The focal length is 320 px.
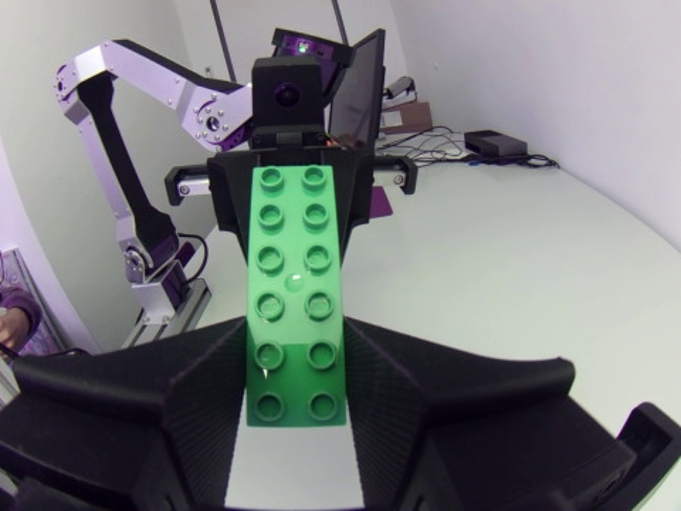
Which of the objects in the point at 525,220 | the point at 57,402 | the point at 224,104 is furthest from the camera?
the point at 525,220

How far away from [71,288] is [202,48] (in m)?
2.250

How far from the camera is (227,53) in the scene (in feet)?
7.298

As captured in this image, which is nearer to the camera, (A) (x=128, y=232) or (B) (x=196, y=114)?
(B) (x=196, y=114)

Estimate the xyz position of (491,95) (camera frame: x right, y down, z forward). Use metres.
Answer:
(0.625, -0.619, 1.078)

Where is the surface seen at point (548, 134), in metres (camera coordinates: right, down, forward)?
(0.643, -0.349, 0.781)

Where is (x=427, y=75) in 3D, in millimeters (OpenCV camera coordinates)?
(602, -1148, 1820)

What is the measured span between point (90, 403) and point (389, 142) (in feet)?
4.570

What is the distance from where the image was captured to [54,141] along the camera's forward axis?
2.972 ft

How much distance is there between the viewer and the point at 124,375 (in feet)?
0.134

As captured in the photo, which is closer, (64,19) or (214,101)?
(214,101)

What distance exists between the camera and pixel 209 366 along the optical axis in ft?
0.207

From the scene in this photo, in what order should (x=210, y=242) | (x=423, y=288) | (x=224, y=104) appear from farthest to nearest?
1. (x=210, y=242)
2. (x=423, y=288)
3. (x=224, y=104)

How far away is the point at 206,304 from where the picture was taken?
49.5 centimetres

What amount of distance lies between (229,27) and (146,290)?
2691 millimetres

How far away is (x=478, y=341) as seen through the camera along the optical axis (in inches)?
13.56

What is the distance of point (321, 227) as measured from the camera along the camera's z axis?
11.4 centimetres

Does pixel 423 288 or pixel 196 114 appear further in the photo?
pixel 423 288

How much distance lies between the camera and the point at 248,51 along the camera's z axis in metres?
2.237

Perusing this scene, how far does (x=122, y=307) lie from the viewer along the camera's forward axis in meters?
1.311

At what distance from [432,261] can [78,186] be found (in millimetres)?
1456

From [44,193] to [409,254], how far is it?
136.4 cm

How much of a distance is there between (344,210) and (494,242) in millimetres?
447
